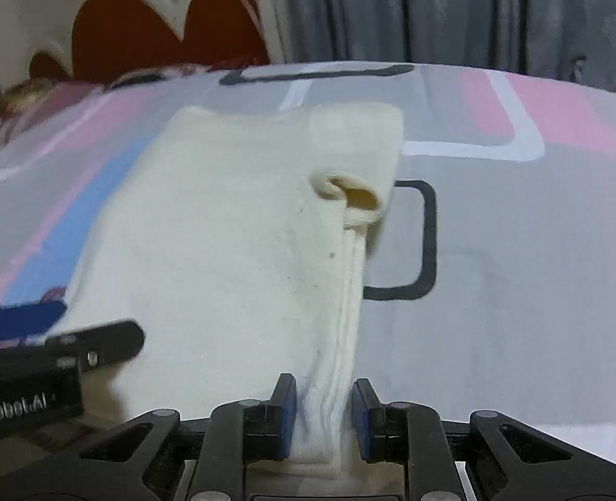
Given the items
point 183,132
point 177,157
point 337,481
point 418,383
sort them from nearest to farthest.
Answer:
1. point 337,481
2. point 418,383
3. point 177,157
4. point 183,132

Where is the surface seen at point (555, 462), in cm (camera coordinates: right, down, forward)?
(4.7, 3.9, 5.5)

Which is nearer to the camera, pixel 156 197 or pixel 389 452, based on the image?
pixel 389 452

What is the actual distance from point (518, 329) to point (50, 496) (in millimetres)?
166

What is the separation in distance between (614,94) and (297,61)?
109.9 cm

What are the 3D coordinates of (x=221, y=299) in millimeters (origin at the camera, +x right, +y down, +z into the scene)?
(-32, 17, 138)

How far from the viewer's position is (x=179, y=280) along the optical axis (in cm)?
14.3

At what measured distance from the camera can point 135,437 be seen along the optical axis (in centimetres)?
7.2

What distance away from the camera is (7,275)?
23.0 cm

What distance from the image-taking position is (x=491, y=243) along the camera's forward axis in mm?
183

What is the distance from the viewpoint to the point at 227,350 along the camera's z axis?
5.00 inches

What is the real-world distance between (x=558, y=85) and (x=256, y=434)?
460 mm

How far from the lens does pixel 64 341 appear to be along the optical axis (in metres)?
0.10

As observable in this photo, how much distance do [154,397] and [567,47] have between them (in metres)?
1.33

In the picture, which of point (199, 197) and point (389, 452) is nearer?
point (389, 452)

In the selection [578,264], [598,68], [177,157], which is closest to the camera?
[578,264]

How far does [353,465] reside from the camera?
0.355ft

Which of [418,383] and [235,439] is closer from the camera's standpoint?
[235,439]

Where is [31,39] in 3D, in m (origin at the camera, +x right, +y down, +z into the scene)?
(-1.313, -1.048, 1.309)

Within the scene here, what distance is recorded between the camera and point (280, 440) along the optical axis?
84 mm

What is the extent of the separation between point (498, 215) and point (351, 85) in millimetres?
241

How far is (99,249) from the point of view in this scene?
0.17 meters

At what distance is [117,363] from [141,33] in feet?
5.09
